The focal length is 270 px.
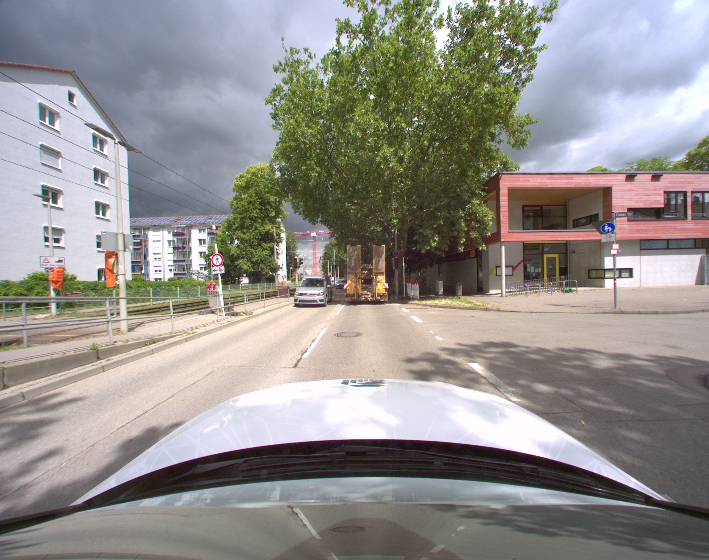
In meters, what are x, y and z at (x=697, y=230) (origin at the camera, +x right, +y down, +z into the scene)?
(22.70, -3.15, 17.82)

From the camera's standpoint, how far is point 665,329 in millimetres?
6756

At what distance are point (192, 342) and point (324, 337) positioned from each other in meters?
3.12

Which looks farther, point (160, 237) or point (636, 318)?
point (160, 237)

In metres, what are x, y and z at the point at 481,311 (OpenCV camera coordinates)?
(5.29, 1.40, 11.54)

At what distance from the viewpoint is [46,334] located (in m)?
7.65

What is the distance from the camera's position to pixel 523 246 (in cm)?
2363

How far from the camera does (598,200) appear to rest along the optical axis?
60.5ft

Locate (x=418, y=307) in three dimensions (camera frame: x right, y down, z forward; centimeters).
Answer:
(295, 144, 1325)

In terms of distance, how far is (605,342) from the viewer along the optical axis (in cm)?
574

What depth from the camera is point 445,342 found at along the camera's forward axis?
20.4 ft

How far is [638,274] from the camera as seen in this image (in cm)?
1817

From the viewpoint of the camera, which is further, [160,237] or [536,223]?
[160,237]

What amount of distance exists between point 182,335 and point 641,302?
54.9 feet

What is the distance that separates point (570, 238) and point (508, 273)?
4419 mm

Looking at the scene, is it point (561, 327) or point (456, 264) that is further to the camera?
point (456, 264)

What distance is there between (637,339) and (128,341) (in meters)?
10.9

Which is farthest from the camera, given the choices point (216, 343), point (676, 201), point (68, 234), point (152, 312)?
point (68, 234)

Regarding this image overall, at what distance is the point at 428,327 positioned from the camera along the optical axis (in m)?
8.13

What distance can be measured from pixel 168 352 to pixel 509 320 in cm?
958

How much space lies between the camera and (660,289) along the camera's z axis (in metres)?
15.5

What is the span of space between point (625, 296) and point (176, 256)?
69.3 meters

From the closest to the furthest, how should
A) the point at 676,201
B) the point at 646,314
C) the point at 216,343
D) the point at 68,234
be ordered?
the point at 216,343 → the point at 646,314 → the point at 676,201 → the point at 68,234
